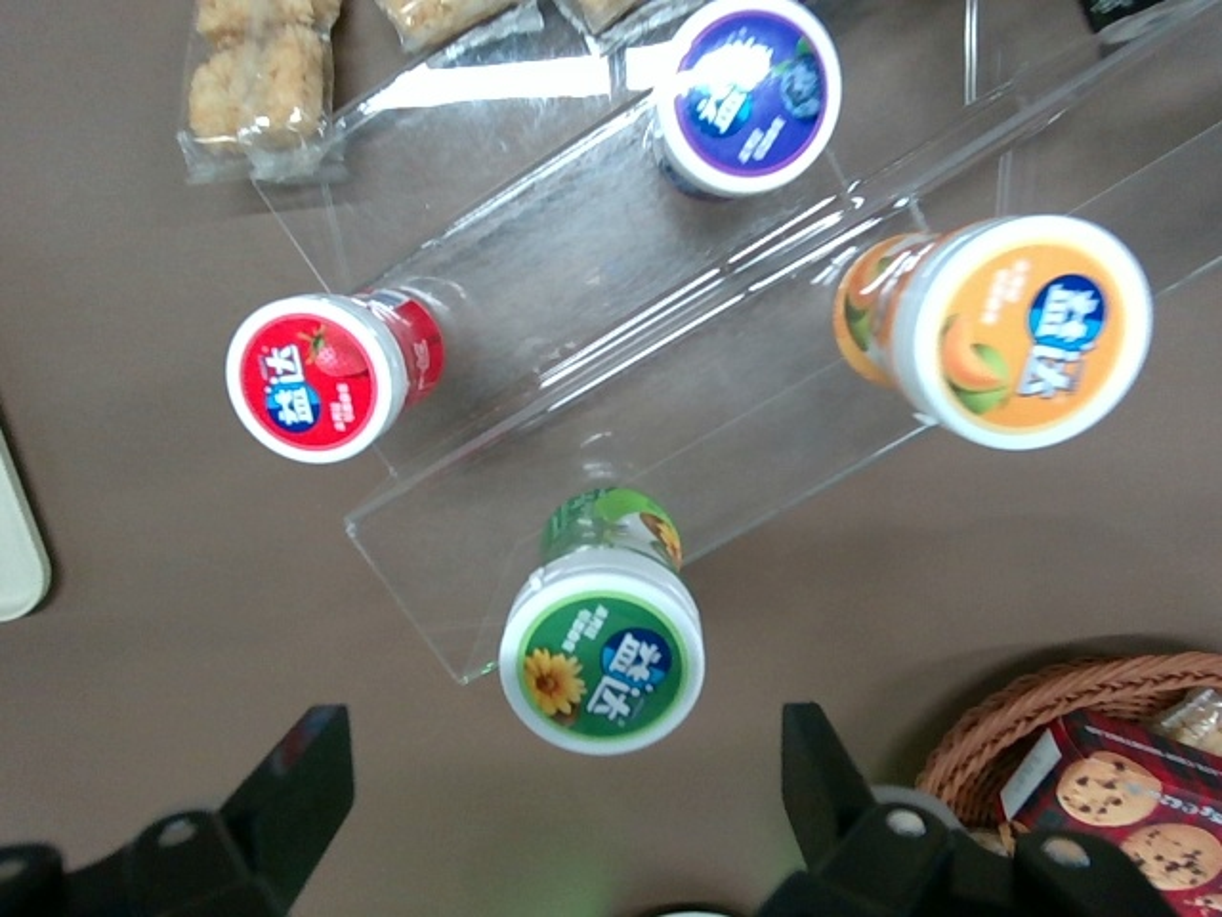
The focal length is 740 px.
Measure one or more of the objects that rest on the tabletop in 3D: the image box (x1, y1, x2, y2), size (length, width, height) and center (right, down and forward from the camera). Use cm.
- white plastic object: [225, 290, 443, 464], [5.3, 5.3, 17.3], [-9.5, -4.6, 32.4] cm

